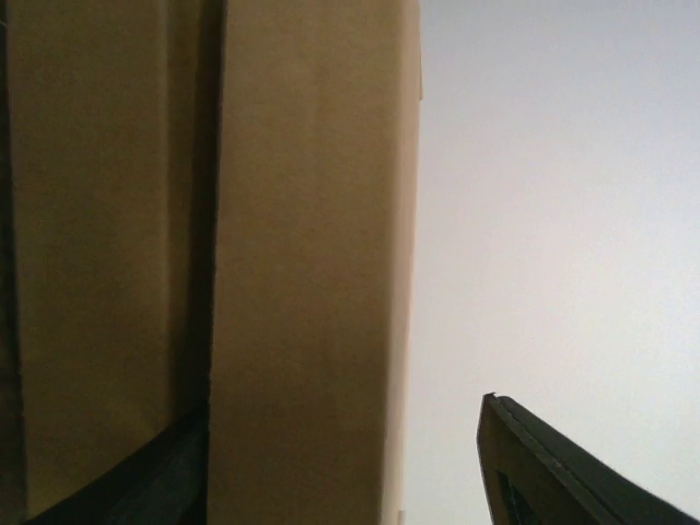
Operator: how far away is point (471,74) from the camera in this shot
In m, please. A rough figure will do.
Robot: 0.31 m.
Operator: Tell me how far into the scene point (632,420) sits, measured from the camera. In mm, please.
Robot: 364 mm.
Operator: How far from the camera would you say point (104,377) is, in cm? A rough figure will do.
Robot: 8 cm.
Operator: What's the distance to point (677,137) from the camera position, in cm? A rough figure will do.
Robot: 29 cm.
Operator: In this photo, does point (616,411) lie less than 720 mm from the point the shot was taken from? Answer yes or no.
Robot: Yes.
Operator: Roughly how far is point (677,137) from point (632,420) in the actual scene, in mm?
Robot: 234 mm.
